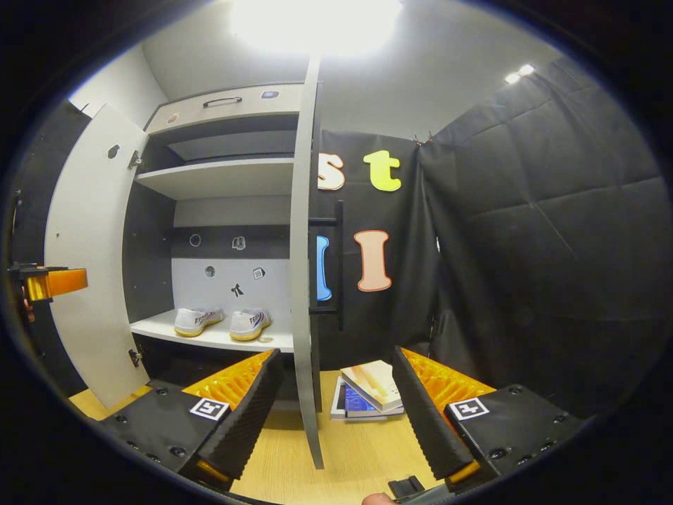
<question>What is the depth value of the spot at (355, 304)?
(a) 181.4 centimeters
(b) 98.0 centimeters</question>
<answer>b</answer>
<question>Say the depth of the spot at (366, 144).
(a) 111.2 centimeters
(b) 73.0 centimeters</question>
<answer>a</answer>
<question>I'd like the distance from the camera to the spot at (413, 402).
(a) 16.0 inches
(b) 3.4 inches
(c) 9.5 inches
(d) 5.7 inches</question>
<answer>b</answer>
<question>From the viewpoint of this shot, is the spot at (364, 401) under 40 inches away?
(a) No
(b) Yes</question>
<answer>b</answer>
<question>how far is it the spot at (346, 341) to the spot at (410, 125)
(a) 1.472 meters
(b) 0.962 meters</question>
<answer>a</answer>
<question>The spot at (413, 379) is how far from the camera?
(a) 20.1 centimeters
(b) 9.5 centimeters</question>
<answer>b</answer>
